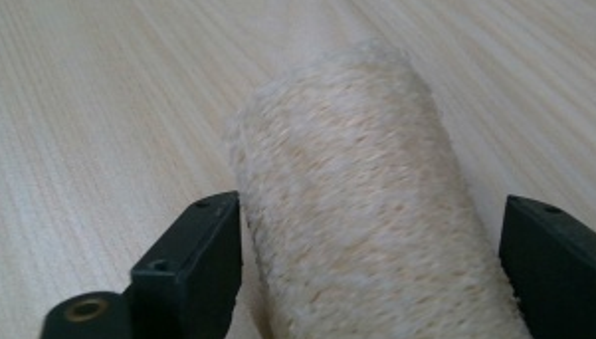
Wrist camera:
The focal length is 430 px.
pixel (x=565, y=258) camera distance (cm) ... 6.8
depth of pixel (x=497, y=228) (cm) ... 11.8
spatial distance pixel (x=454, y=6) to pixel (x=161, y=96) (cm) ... 10.9
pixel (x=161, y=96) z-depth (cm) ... 14.7
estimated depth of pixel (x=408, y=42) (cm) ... 15.1
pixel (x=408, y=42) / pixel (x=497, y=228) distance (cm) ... 7.2
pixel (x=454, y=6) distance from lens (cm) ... 15.8
